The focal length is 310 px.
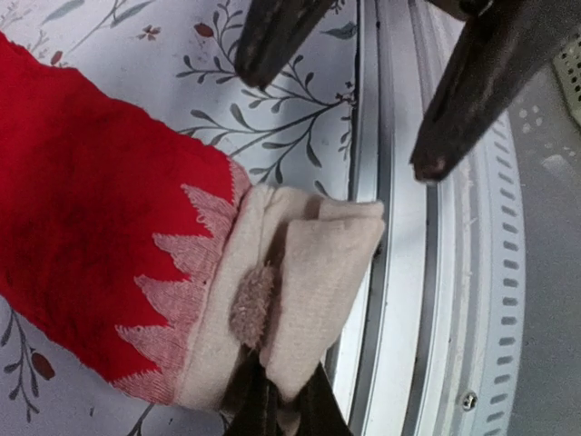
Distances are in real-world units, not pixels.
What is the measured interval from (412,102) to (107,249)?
0.509 feet

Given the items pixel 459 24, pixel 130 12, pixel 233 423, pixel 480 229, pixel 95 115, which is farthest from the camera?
pixel 459 24

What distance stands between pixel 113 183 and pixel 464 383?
16.9 cm

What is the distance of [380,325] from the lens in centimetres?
11.6

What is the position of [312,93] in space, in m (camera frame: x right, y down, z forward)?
(0.011, -0.054, 0.131)

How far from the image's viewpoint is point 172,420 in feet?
0.278

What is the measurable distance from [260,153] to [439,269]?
95 millimetres

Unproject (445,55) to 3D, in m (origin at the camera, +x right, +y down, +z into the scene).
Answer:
(0.107, -0.107, 0.173)

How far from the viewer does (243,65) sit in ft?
0.209

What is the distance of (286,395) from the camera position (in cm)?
7.4

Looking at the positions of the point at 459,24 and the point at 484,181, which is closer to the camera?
the point at 484,181

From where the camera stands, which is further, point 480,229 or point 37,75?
point 480,229

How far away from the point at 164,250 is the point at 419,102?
0.147 meters

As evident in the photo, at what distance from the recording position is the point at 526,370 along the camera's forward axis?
0.443 feet

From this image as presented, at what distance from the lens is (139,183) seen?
80 millimetres

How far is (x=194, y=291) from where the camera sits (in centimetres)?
7.8

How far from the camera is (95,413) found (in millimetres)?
77

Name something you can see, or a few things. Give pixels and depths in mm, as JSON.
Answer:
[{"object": "metal rail", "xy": [399, 273], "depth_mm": 123}]
